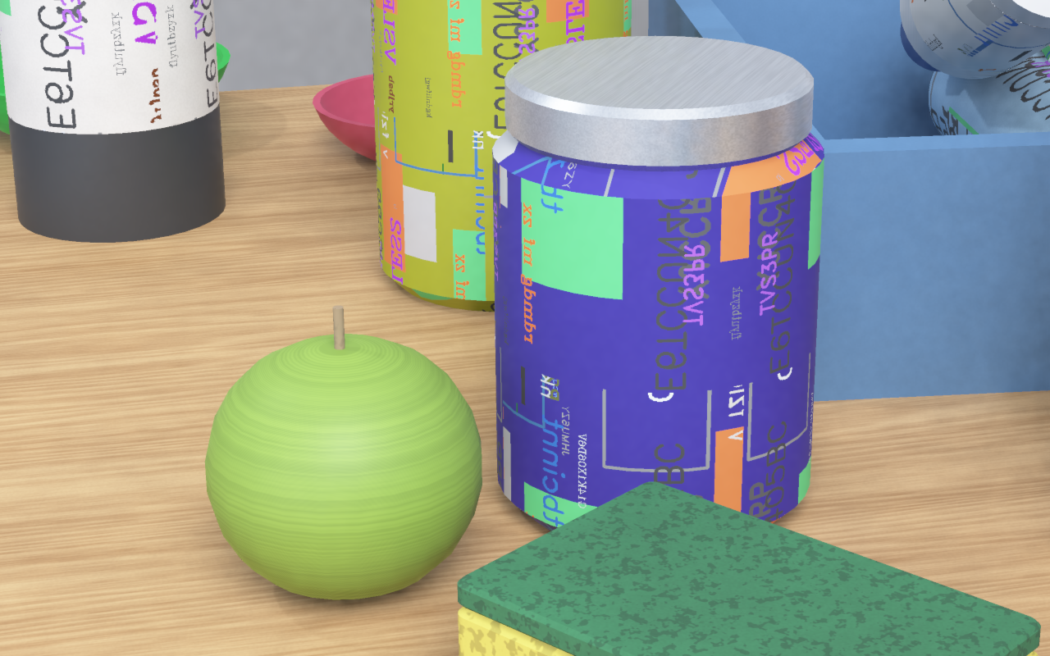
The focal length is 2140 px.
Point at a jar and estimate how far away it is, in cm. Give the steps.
Location: (656, 275)
Endpoints: (495, 285), (818, 280)
Span in pixels = √((818 - 495)² + (285 - 280)²) = 323 px
Actual span ≈ 8.0 cm
Distance from the camera = focal length × actual span / span in pixels = 2140 × 8.0 / 323 = 53.0 cm
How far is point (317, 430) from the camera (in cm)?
48.0
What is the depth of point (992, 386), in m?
0.625
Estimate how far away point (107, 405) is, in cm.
62.3
